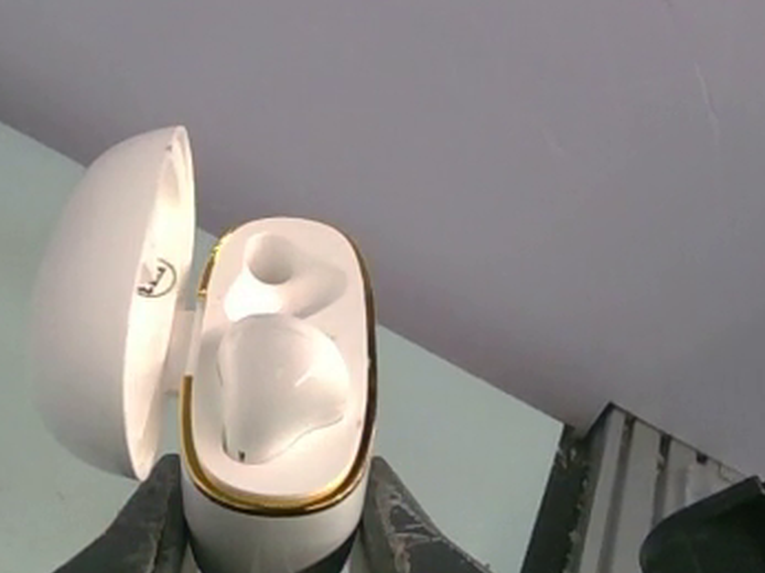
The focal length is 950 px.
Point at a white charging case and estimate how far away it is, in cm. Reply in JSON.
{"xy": [261, 353], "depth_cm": 10.6}
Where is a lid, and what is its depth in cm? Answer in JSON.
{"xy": [117, 254], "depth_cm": 10.4}
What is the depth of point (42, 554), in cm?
44.3
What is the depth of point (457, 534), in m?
0.556
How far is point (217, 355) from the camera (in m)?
0.111
